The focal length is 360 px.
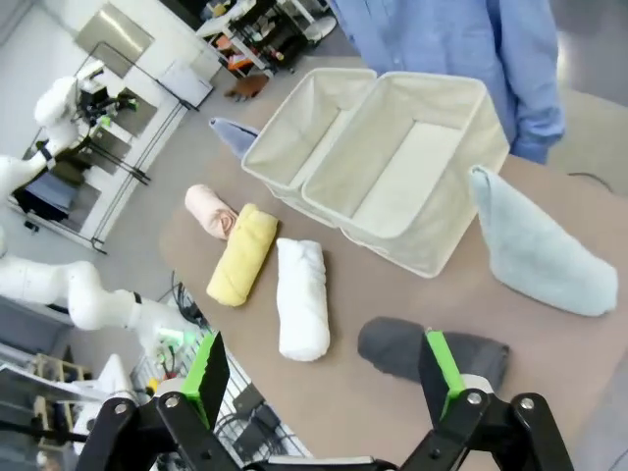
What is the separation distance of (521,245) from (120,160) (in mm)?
4509

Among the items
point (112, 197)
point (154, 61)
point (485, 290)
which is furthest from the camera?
point (112, 197)

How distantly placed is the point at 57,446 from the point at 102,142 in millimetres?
3371

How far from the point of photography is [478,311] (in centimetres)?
46.7

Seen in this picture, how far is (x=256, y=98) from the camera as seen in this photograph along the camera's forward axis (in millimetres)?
3102

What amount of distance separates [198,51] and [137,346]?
3.513 meters

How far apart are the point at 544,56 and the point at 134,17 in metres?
4.429

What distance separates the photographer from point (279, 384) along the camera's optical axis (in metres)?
0.613

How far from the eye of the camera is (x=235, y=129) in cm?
83.6

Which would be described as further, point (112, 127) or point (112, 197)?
point (112, 197)

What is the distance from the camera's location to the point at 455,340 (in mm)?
407

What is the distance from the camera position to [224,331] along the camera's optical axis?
75.1cm

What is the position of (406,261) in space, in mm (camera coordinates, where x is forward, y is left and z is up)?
(508, -133, -26)

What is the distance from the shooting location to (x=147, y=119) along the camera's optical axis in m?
3.878

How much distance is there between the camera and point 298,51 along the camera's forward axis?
9.520 ft

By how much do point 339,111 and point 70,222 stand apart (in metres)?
4.248

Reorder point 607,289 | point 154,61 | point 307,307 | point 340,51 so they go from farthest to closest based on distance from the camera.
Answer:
point 154,61 > point 340,51 > point 307,307 > point 607,289

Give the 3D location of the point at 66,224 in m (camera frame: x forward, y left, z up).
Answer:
(3.685, 3.112, 0.244)

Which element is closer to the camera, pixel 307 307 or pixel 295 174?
pixel 307 307

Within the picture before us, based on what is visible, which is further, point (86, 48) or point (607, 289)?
point (86, 48)

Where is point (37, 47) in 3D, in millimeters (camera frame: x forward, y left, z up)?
(2704, 3192, 2254)

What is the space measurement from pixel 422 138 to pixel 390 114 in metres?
0.081

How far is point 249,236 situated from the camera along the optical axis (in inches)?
28.67
